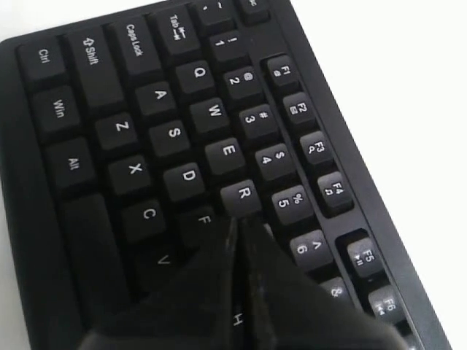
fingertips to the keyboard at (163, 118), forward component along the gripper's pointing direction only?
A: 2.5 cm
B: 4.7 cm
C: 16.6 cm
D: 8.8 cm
B
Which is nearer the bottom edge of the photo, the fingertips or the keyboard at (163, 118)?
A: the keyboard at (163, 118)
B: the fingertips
B
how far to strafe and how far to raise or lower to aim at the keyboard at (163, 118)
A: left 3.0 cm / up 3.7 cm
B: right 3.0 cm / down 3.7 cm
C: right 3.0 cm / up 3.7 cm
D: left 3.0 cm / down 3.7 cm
A
